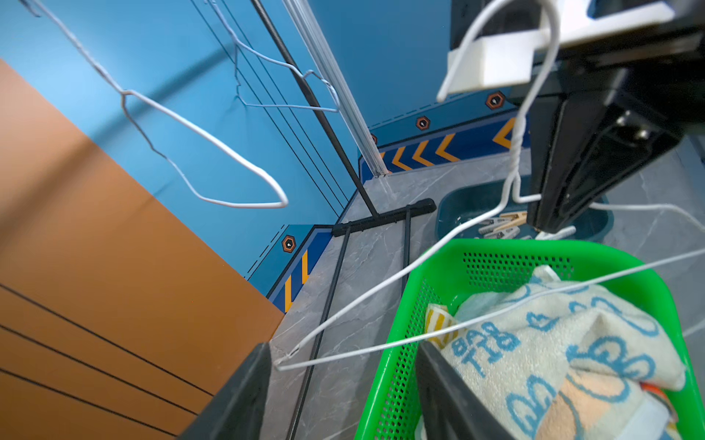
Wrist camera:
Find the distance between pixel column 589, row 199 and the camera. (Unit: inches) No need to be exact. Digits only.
6
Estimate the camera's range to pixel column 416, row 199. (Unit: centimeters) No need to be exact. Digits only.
70
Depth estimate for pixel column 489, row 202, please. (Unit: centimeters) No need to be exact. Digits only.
53
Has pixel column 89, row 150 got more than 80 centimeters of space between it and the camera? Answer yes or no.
no
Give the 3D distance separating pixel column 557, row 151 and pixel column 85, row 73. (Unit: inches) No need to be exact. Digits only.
24
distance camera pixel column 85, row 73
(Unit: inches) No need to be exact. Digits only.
15
